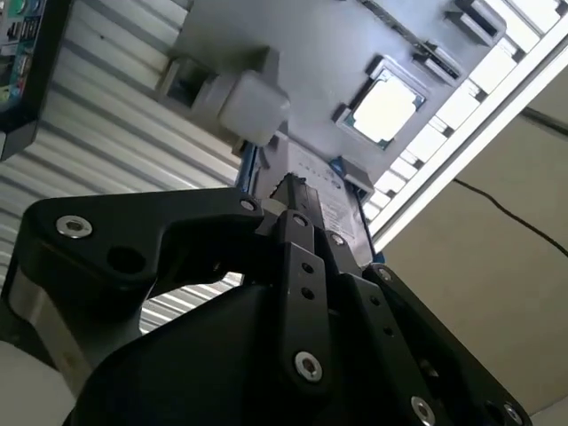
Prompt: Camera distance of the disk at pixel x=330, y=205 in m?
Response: 0.265 metres

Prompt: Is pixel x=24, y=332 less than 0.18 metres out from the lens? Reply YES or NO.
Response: YES

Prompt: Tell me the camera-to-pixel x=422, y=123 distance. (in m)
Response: 0.317 metres

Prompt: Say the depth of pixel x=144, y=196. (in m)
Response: 0.092 metres

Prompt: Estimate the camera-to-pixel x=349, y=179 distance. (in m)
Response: 0.319 metres

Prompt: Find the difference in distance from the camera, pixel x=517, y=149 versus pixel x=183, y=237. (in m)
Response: 1.157 metres

